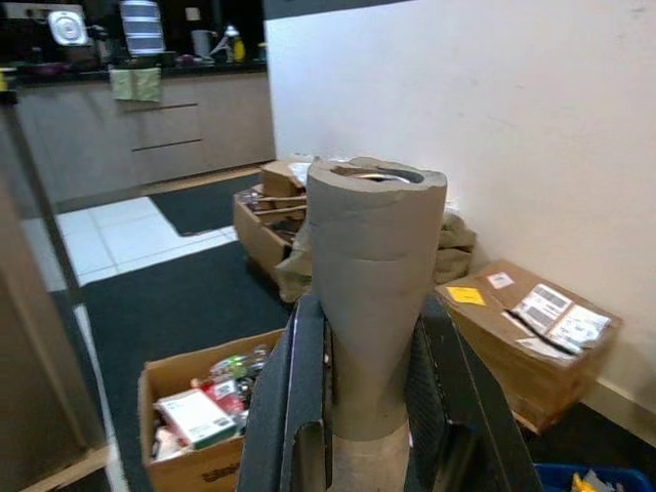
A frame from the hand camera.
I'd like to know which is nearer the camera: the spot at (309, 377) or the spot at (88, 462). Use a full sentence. Comparing how far the spot at (309, 377) and the spot at (88, 462) are from the camera, the nearer is the spot at (309, 377).
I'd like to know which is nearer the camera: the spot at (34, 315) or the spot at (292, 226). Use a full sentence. Comparing how far the spot at (34, 315) and the spot at (292, 226) are from the camera, the nearer is the spot at (34, 315).
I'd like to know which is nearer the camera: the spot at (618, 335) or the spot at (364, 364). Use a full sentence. Comparing how far the spot at (618, 335) and the spot at (364, 364) are from the camera, the nearer is the spot at (364, 364).
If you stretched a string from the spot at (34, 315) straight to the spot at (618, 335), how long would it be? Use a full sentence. The actual distance between the spot at (34, 315) and the spot at (618, 335) is close to 1371 millimeters.
